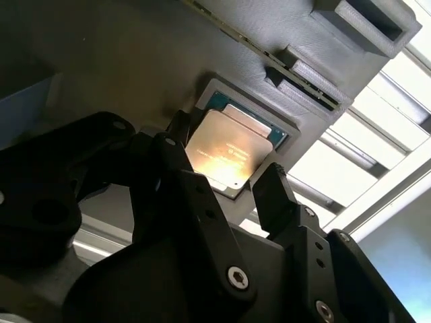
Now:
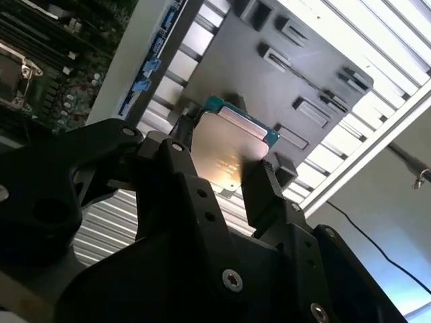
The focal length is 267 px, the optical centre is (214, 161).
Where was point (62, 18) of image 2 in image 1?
out of view
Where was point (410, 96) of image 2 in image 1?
out of view
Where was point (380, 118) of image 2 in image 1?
[422, 126]
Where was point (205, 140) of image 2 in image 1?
moved
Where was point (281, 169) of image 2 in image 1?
hidden
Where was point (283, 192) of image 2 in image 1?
hidden
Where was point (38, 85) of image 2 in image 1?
out of view
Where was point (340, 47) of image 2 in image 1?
out of view
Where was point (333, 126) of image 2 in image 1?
[305, 145]
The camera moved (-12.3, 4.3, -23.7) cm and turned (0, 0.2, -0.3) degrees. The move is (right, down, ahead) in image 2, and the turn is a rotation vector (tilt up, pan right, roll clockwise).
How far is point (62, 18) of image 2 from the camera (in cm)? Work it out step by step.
Match in image 1: out of view, so can't triangulate
Depth ≈ 24.9 cm
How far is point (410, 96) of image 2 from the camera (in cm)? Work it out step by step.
Match in image 1: out of view, so can't triangulate
Depth ≈ 38.5 cm
